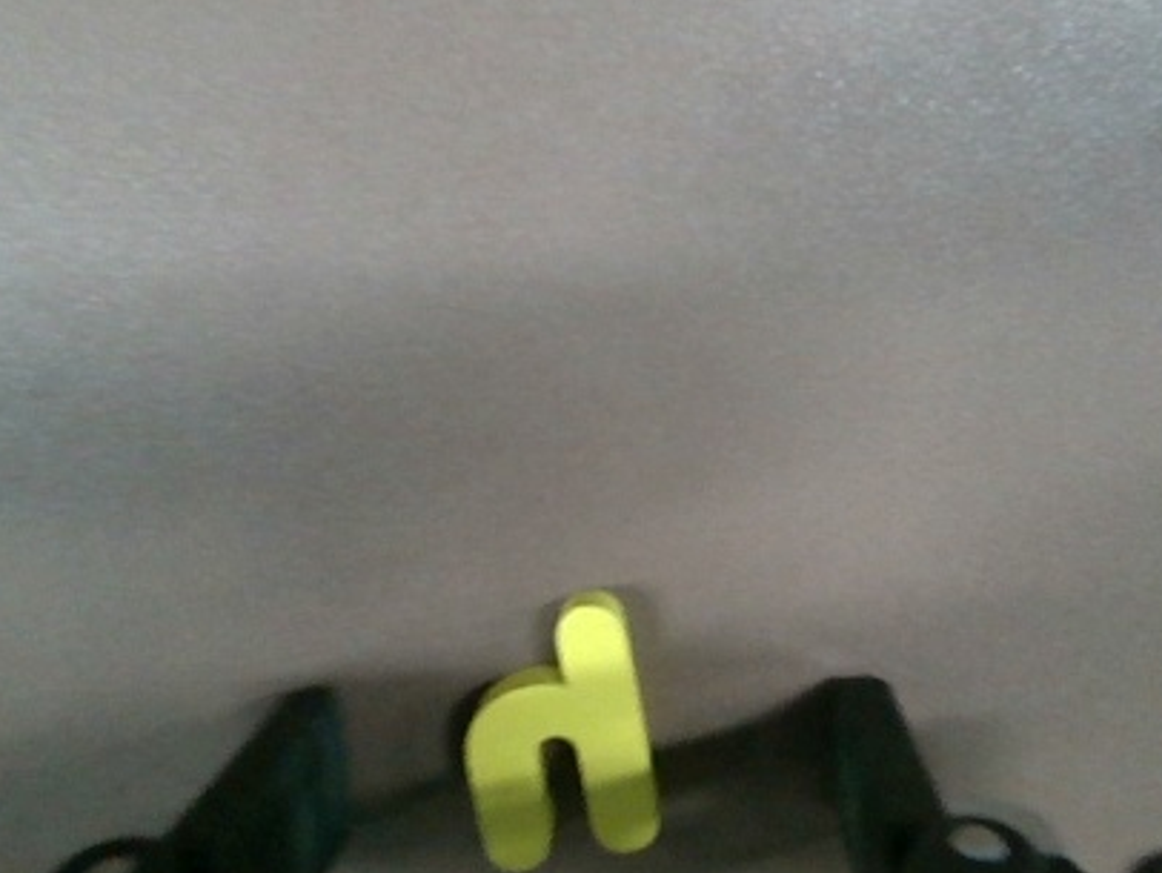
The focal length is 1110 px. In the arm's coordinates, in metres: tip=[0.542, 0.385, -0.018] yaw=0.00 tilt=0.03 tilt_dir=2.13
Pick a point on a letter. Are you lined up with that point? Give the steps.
Letter: at (613, 722)
Where the gripper would land: (588, 716)
Gap right in the picture ≈ 0.005 m
Gap up in the picture ≈ 0.009 m
Picture right, in the arm's axes = (cos(yaw), sin(yaw)) = (cos(0.00), sin(0.00)) = (1.000, 0.000)
Picture up, in the arm's axes = (-sin(yaw), cos(yaw)) = (0.000, 1.000)
Move = gap right × picture right + gap up × picture up = 0.005 × (1.000, 0.000) + 0.009 × (0.000, 1.000) = (0.005, 0.009) m
Goal = tip + move = (0.542, 0.385) + (0.005, 0.009) = (0.547, 0.394) m
Length of the move = √(0.005² + 0.009²) = 0.010 m
Lined up (within 0.02 m)? 0.010 < 0.02, so yes
